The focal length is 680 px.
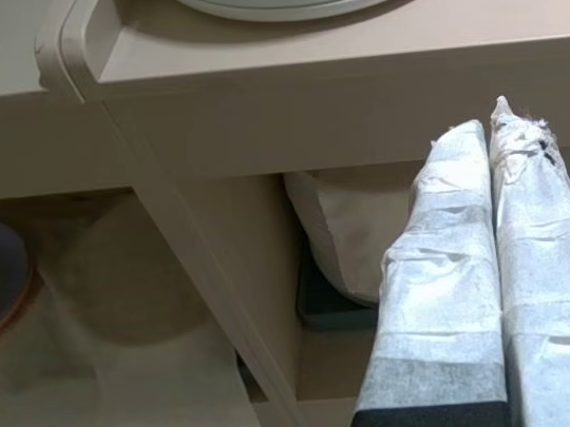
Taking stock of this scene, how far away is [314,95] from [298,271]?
1.494 ft

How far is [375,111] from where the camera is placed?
430 mm

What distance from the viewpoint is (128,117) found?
46.1 centimetres

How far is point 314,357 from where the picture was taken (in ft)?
2.74

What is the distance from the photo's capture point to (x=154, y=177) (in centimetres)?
51.7

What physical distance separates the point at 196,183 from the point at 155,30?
0.478 ft

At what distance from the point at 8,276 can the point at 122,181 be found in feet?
1.55

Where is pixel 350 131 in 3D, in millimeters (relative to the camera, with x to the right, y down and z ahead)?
(45, -54, 448)

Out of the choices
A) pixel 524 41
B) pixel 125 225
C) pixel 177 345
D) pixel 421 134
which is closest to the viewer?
pixel 524 41

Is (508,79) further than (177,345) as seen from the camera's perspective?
No

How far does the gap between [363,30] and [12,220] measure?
2.320ft

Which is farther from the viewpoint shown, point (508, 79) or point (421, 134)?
point (421, 134)

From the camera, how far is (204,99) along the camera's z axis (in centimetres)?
44.0

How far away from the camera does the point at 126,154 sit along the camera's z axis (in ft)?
1.63

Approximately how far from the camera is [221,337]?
0.80m

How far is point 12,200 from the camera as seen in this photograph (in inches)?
39.51

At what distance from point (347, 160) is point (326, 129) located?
34 millimetres

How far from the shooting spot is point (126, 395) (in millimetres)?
833

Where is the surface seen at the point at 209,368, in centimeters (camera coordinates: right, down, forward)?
(-7.8, 17.4, 81.0)

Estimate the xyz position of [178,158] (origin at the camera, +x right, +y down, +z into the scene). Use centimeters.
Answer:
(-6.9, -3.8, 49.3)

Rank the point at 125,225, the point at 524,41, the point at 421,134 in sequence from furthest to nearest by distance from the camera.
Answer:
the point at 125,225, the point at 421,134, the point at 524,41

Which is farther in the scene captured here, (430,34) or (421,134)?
(421,134)

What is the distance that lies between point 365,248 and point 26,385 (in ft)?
1.42
